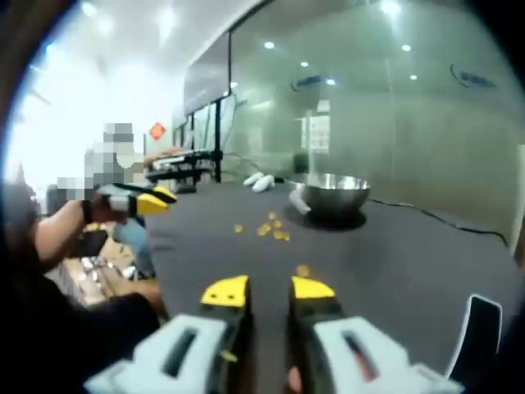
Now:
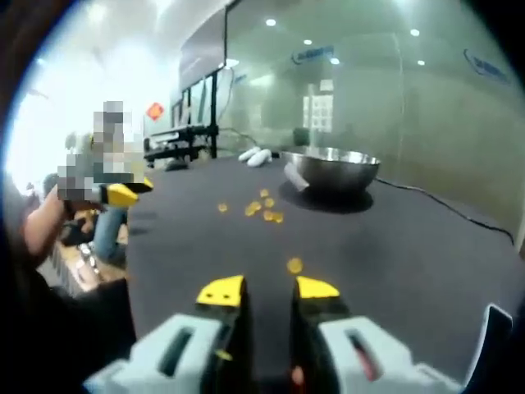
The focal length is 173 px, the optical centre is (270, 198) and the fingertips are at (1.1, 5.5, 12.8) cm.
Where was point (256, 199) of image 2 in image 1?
[266, 222]
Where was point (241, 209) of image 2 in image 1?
[254, 230]
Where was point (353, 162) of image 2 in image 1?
[347, 189]
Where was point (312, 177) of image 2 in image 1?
[314, 203]
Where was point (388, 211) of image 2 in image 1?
[381, 226]
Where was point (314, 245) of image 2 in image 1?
[318, 259]
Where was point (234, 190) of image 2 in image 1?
[244, 212]
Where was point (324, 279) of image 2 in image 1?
[320, 280]
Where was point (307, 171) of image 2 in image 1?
[308, 197]
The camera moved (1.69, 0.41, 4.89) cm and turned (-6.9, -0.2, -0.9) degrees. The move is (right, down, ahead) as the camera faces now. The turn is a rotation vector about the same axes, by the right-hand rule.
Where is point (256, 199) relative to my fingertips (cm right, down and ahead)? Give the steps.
In image 1: (266, 222)
Lens distortion: small
Without the rotation = (266, 222) rotated by (6.9, 0.2, 0.9) degrees = (266, 201)
Shift in x = 266 - 256 = 10 px
Pixels from centre = 266 - 270 = -4 px
Depth = (focal length * move right - pixels from centre * move ahead) / shift = (173 * 1.69 - (-4) * 4.89) / 10 = (292.37 - (-19.56)) / 10 = 311.93 / 10 = 31.2 cm
Right of the camera = (x - centre x) * depth / focal length = (256 - 270) * 31.2 / 173 = -2.5 cm
Down from the camera = (y - centre y) * depth / focal length = (199 - 198) * 31.2 / 173 = 0.2 cm
From the fingertips = (right, down, depth) - fingertips = (-2.5, 0.2, 31.2) - (1.1, 5.5, 12.8) = (-3.6, -5.3, 18.4) cm
If I closed now, would that point be between the fingertips? no
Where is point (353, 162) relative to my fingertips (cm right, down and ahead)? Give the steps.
In image 1: (347, 189)
Lens distortion: small
Without the rotation = (347, 189) rotated by (6.9, 0.2, 0.9) degrees = (349, 169)
Shift in y = 169 - 162 = 7 px, too small to triangulate
Estimated depth ≈ 21.8 cm
Right of the camera ≈ 11.6 cm
Down from the camera ≈ -5.0 cm
From the fingertips = (right, down, depth) - fingertips = (11.6, -5.0, 21.8) - (1.1, 5.5, 12.8) = (10.5, -10.5, 9.0) cm
If I closed now, would that point be between the fingertips? no
